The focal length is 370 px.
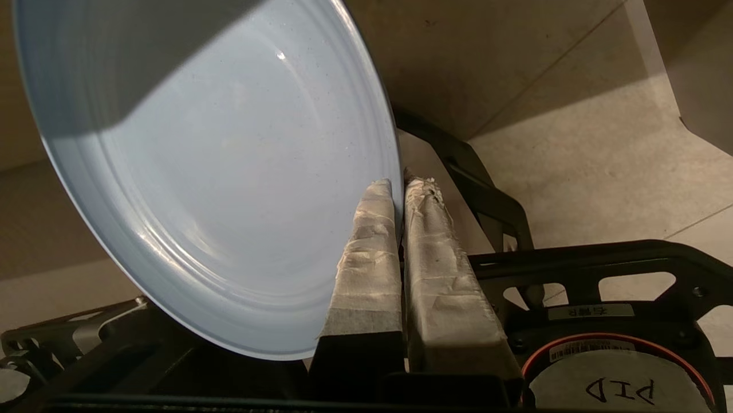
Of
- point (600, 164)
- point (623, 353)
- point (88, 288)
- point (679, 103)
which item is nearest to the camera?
point (623, 353)

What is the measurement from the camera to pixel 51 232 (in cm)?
94.2

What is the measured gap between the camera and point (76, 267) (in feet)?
3.208

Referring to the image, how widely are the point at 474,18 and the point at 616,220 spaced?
0.402 metres

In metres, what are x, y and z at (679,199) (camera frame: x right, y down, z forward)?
(0.483, -0.017, 0.569)

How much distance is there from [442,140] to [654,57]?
327 millimetres

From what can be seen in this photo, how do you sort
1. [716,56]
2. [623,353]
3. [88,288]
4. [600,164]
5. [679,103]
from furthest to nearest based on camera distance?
[88,288]
[600,164]
[679,103]
[716,56]
[623,353]

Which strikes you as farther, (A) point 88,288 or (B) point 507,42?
(A) point 88,288

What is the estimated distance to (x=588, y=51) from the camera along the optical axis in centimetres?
52.4

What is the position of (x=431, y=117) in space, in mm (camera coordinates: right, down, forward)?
(111, -161, 643)

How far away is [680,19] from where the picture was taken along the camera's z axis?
1.253 ft

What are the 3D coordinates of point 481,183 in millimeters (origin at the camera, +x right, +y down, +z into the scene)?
(134, -31, 438)

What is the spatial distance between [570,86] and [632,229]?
263mm

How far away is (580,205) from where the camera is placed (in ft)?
2.039

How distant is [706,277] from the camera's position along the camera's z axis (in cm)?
18.9

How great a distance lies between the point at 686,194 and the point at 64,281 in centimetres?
135.2

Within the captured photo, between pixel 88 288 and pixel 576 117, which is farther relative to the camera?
pixel 88 288

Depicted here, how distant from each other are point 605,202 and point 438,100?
32.3 centimetres

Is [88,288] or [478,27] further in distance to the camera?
[88,288]

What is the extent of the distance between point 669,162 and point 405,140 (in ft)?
1.393

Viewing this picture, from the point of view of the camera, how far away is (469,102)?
24.04 inches

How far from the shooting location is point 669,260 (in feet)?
0.632

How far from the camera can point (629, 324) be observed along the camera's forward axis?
0.194 m
